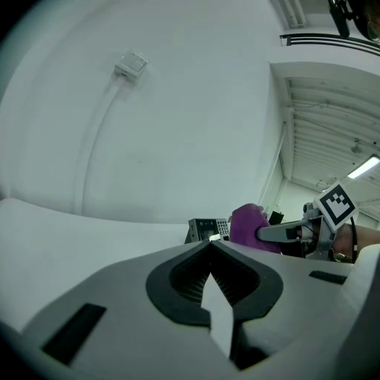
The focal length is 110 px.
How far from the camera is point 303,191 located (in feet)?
11.605

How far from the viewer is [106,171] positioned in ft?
1.131

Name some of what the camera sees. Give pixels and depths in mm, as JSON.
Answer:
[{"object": "cloth", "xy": [250, 225], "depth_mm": 209}, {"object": "keypad", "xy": [208, 229], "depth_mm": 325}]

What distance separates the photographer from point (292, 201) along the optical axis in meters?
3.795

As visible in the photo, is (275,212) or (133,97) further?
(275,212)

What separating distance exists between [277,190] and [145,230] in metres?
5.134

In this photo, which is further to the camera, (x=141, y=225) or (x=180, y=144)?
(x=180, y=144)

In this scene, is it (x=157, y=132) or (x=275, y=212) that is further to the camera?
(x=275, y=212)

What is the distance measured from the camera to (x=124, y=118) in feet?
1.049

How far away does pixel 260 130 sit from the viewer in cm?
91.3

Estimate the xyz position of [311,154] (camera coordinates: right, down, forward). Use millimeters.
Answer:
(3229, -1007, 1889)

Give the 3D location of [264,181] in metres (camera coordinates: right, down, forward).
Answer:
(1.166, -0.138, 1.534)

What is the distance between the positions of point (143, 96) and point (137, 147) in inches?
7.37

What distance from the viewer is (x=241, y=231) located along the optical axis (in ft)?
0.711

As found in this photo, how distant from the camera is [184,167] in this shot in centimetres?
53.4

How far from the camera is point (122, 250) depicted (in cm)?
24.7

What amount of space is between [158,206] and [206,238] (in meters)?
0.291

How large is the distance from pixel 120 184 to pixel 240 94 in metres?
0.882
